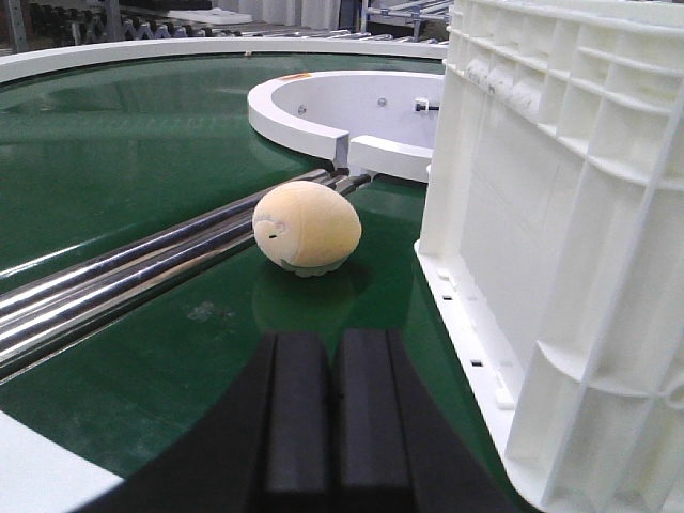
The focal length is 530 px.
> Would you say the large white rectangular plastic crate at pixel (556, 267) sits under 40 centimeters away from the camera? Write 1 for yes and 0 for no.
1
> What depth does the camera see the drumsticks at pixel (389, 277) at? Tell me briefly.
The camera can't see the drumsticks from here.
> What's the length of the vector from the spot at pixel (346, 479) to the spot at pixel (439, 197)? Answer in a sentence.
Measured in 3D, the distance from the spot at pixel (346, 479) to the spot at pixel (439, 197) is 38.1 centimeters.
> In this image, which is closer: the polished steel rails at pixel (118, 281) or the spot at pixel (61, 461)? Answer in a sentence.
In this photo, of the polished steel rails at pixel (118, 281) and the spot at pixel (61, 461), the one closer to the camera is the spot at pixel (61, 461).
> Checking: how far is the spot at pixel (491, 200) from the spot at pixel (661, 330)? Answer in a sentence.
Between the spot at pixel (491, 200) and the spot at pixel (661, 330), the distance is 15.6 centimeters.
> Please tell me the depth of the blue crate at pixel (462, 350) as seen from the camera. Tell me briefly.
I can't find the blue crate in this picture.
